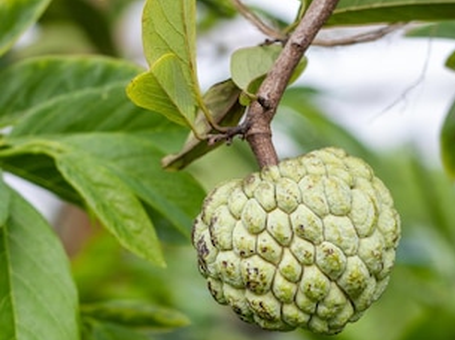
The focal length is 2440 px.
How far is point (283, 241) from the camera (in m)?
0.864
